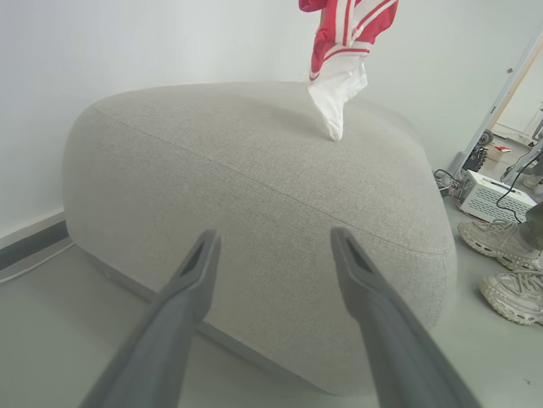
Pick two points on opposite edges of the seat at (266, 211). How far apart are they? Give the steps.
Real span ≈ 51.8 cm
Edges: (74, 125), (455, 295)
Span in pixels = √((455 - 74)² + (295 - 125)²) = 417 px
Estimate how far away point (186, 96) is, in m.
0.424
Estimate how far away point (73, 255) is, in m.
0.553
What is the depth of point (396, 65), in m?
1.318
